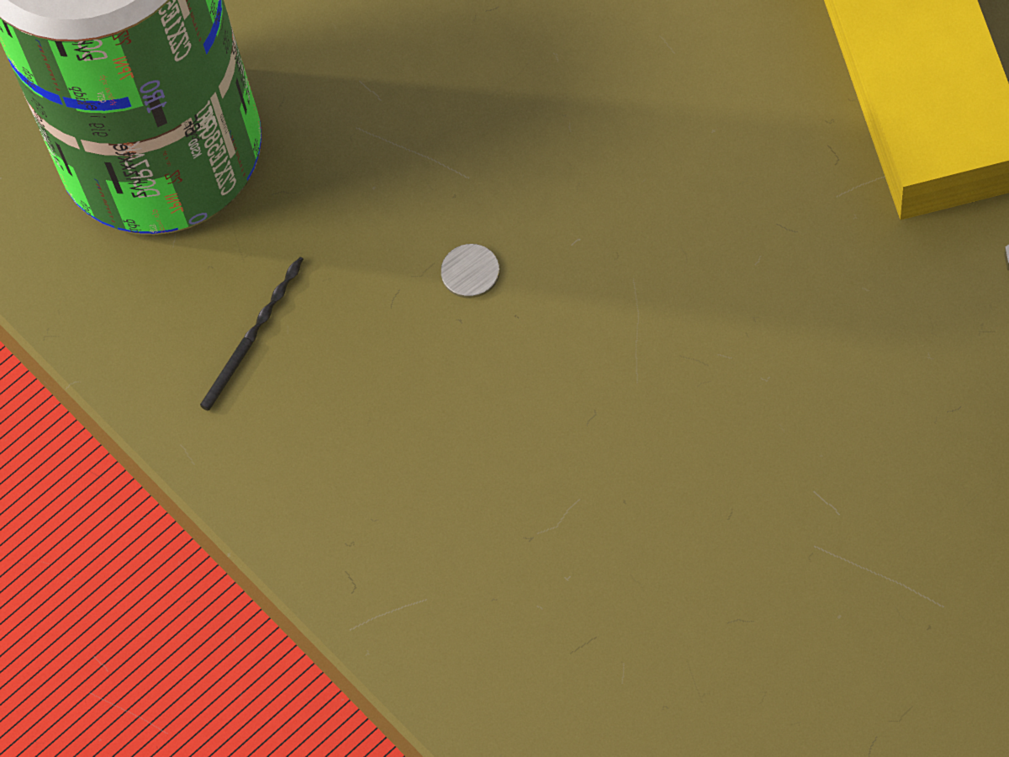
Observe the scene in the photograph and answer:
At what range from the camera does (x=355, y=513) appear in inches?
34.00

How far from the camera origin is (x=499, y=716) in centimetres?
83.2

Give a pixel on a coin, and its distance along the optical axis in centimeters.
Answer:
(470, 271), 89.4 centimeters

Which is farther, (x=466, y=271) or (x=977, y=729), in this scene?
(x=466, y=271)

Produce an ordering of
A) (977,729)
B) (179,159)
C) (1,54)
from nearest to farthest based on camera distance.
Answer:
(977,729) < (179,159) < (1,54)

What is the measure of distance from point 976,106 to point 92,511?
1109 millimetres

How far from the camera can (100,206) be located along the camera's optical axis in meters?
0.897

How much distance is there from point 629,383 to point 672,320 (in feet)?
0.081

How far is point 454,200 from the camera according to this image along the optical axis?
0.908 metres

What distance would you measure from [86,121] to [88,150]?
0.71 inches

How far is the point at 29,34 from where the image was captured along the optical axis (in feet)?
2.649

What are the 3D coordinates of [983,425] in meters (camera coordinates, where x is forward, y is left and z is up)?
(0.860, -0.143, -0.014)

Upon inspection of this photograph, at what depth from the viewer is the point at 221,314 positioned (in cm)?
89.7

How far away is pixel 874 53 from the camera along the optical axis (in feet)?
2.934

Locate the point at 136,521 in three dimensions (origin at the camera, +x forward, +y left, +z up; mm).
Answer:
(1891, 242, -94)

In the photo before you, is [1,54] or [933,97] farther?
[1,54]

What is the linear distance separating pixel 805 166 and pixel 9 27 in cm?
25.3

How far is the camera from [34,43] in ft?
2.662
